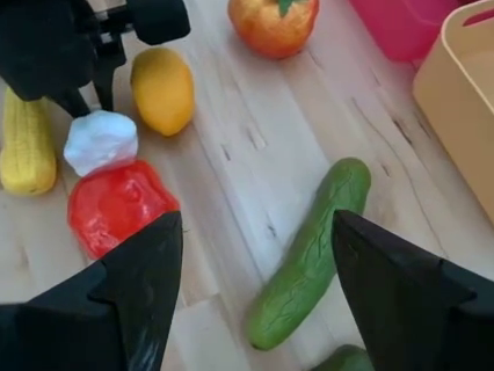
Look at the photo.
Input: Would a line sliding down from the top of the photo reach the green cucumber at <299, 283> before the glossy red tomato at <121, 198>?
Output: no
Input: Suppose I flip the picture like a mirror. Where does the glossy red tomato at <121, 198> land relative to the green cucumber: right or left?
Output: right
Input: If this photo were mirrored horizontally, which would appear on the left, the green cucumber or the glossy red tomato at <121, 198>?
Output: the green cucumber
